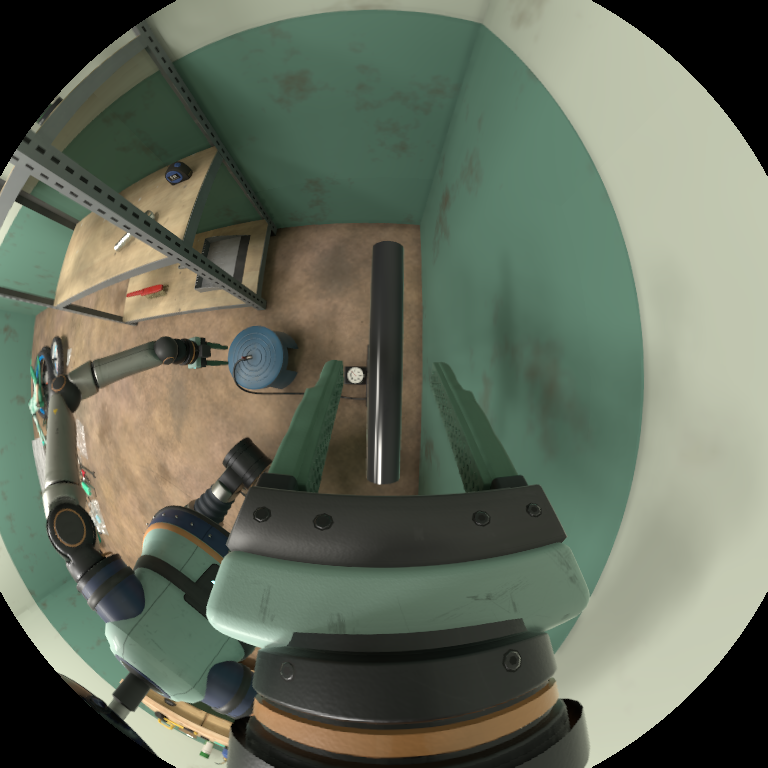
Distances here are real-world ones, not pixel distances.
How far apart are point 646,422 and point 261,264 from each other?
1147mm

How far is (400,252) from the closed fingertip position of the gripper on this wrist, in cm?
11.0

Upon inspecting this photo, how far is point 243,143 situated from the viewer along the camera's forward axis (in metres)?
0.457

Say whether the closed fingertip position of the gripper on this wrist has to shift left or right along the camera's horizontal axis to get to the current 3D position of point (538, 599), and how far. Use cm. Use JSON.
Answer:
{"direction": "right", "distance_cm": 2.8}

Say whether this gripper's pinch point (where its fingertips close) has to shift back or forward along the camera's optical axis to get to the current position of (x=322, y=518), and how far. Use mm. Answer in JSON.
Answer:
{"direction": "back", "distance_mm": 115}

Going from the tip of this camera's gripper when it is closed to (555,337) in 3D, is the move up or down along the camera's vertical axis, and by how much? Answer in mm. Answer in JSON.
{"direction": "up", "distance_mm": 40}

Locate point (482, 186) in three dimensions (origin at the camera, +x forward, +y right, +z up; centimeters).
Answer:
(34.9, 17.4, 34.8)

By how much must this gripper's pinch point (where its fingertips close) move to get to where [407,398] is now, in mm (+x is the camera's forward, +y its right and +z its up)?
(849, 89, -63)

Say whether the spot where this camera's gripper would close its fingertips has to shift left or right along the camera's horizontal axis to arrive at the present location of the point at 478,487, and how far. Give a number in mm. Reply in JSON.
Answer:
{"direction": "right", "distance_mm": 30}

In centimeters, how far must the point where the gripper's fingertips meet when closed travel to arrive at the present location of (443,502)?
11.6

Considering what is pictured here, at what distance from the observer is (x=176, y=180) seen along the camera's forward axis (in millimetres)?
404

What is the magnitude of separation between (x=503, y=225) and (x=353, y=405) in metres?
0.825

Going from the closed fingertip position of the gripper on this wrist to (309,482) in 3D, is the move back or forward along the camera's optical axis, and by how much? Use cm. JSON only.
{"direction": "back", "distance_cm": 9.0}

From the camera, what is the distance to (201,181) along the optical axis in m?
0.426

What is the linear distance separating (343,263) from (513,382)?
0.911 m

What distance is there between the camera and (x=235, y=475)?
589mm

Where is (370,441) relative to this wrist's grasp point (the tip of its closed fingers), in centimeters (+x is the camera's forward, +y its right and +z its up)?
(3.7, -1.3, -5.3)

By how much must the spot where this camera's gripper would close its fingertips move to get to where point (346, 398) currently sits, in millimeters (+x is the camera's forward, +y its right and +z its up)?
(832, -146, -63)

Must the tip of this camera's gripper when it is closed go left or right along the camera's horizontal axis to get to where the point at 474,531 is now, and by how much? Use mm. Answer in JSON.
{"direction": "right", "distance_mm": 18}

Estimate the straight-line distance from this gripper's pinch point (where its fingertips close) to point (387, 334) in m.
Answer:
0.043
